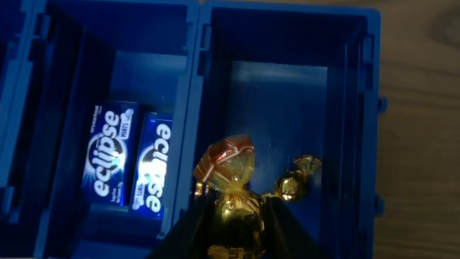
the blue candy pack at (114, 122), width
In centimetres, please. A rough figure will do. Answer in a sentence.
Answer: For the blue candy pack at (114, 122), the width is 4 centimetres.
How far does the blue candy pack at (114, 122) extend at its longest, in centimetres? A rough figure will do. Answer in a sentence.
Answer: A ruler laid along the blue candy pack at (114, 122) would read about 7 centimetres.
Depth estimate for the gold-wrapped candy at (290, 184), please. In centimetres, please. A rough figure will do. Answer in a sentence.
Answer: The gold-wrapped candy at (290, 184) has a depth from the camera of 20 centimetres.
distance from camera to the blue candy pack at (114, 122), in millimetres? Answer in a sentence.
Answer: The blue candy pack at (114, 122) is at a depth of 206 millimetres.
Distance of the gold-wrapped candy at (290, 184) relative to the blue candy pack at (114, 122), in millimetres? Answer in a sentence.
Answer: The blue candy pack at (114, 122) and the gold-wrapped candy at (290, 184) are 139 millimetres apart.
